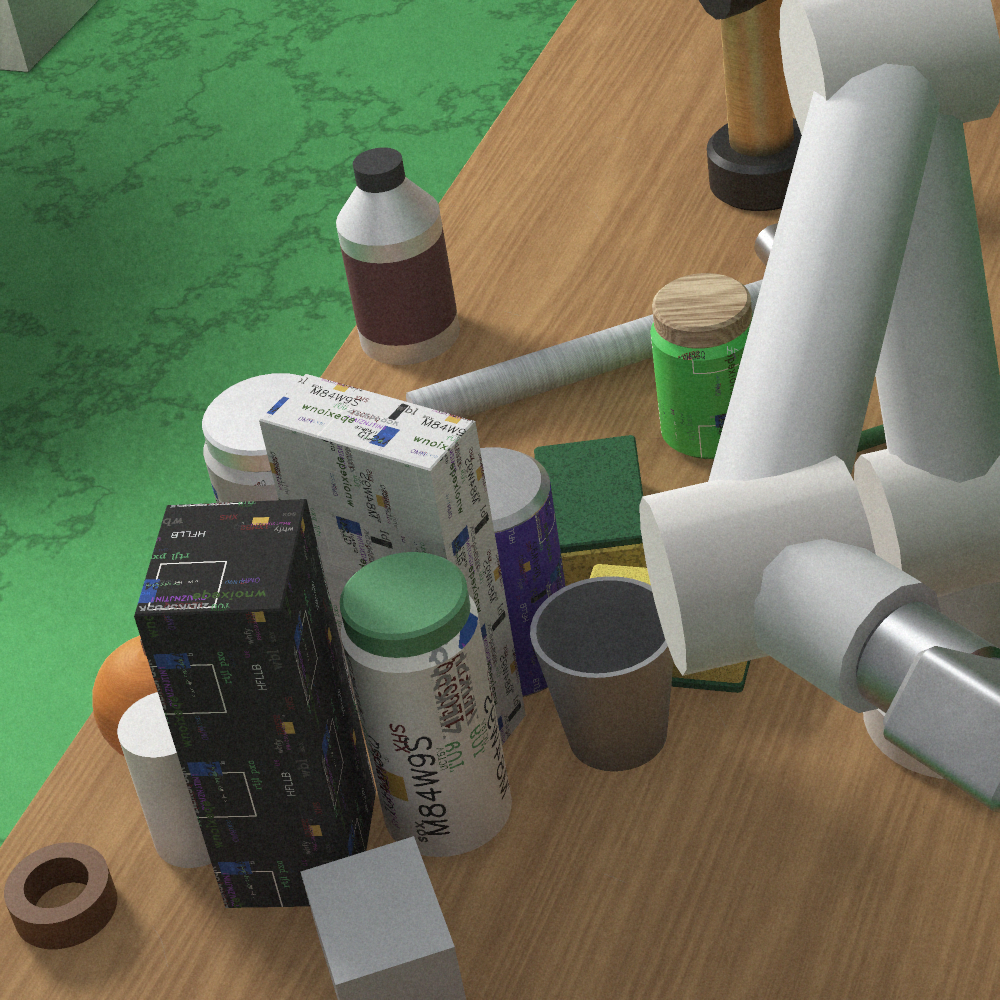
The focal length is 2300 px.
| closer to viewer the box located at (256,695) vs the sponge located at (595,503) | the box |
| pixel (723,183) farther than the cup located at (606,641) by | 13.7 inches |
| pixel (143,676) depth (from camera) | 45.5 inches |
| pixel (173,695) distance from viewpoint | 40.2 inches |
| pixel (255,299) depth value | 107.0 inches |
